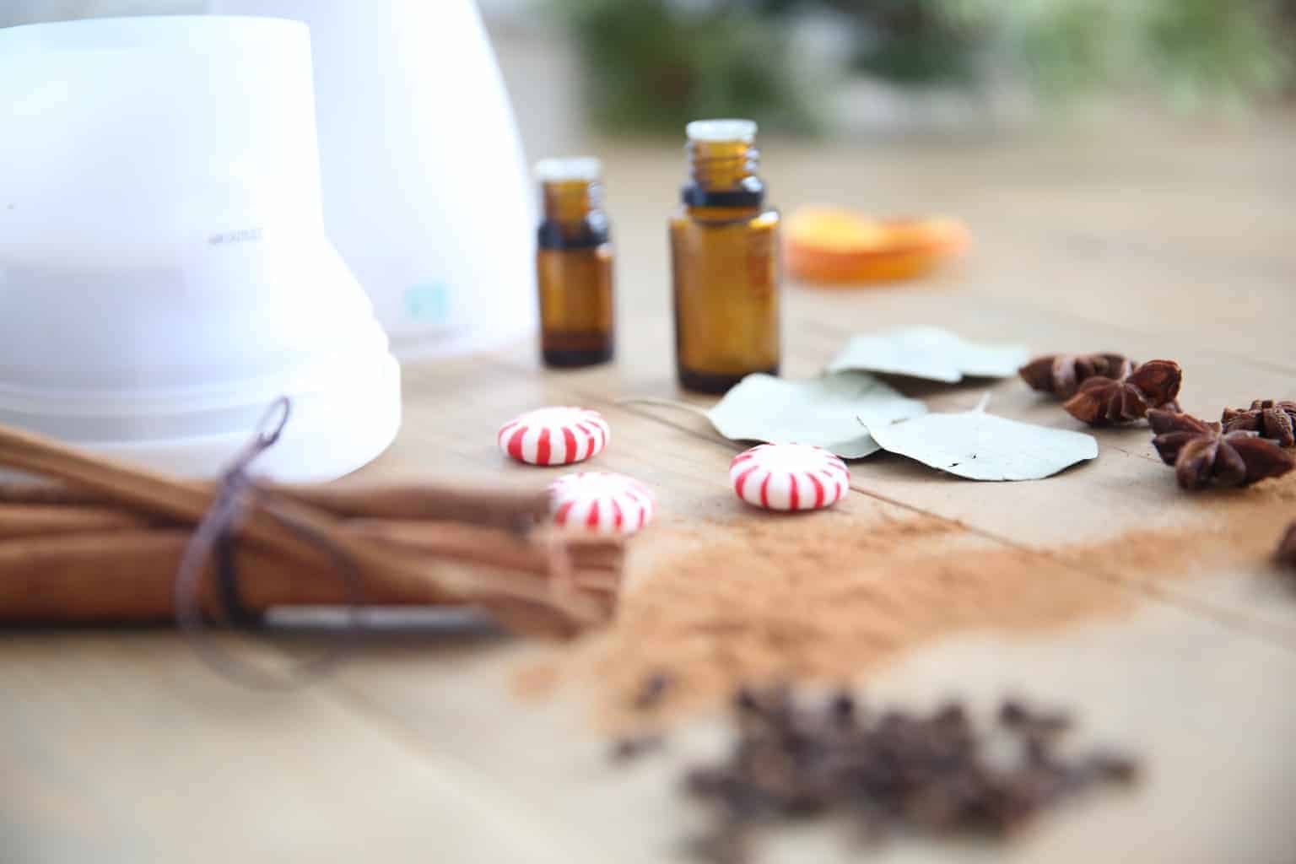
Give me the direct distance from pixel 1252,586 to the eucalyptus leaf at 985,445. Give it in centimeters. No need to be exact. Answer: Roughly 8 cm
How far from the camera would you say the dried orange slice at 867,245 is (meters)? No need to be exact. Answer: Roughly 0.61 m
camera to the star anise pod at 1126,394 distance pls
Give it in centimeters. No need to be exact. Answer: Roughly 42 cm
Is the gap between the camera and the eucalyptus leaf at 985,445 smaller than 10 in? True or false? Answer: False
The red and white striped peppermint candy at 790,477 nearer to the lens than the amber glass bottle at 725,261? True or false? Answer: True
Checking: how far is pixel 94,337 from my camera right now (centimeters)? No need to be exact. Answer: Roughly 38 cm
